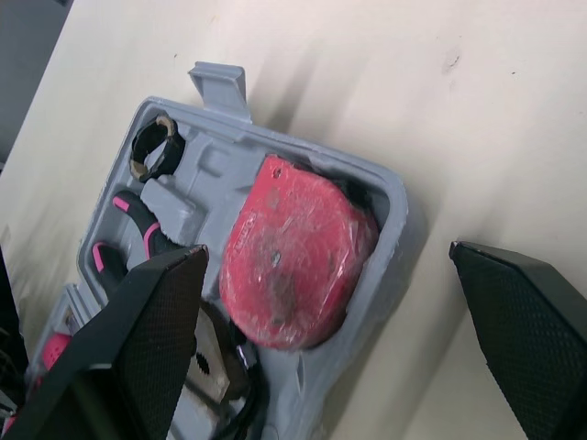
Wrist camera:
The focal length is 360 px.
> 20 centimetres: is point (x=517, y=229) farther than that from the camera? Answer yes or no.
no
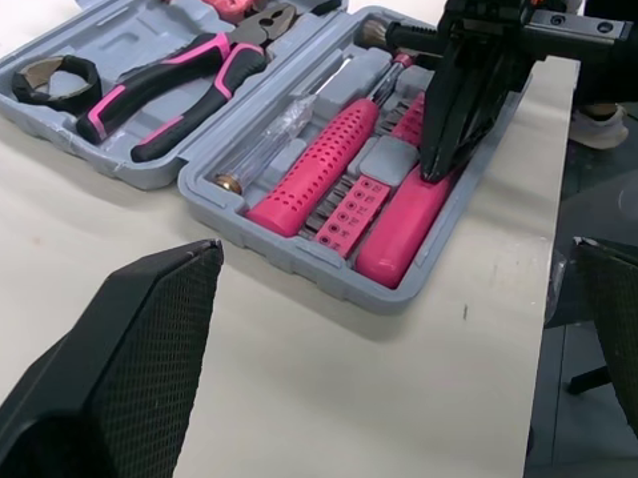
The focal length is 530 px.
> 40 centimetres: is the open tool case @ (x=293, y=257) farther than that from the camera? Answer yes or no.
no
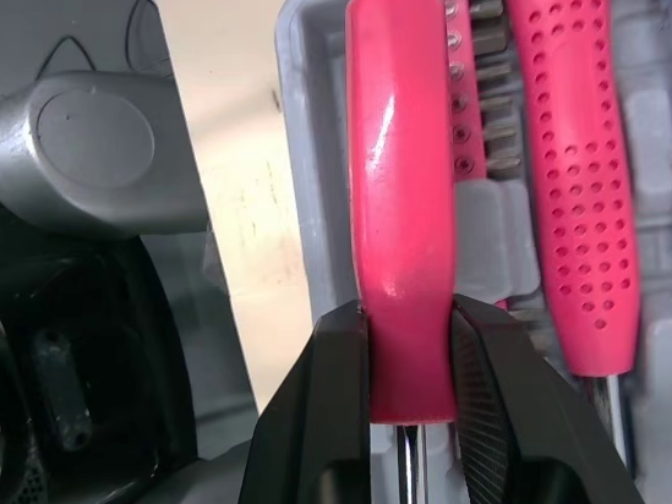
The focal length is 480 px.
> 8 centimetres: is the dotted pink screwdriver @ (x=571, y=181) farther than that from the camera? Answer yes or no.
yes
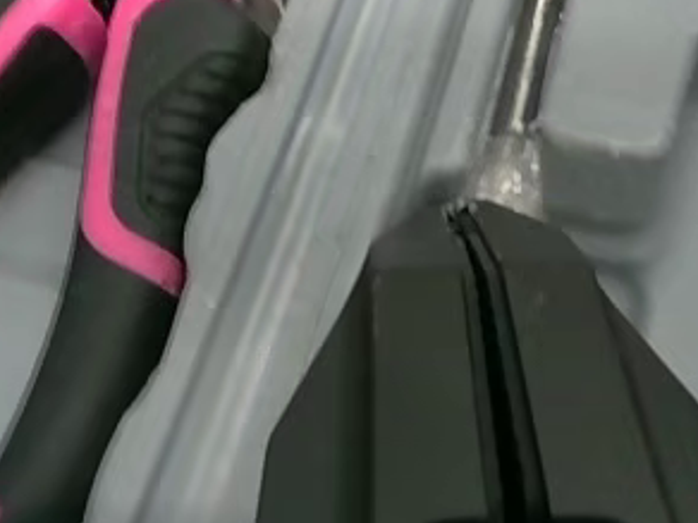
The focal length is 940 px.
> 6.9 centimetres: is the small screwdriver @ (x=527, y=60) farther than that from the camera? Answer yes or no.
yes
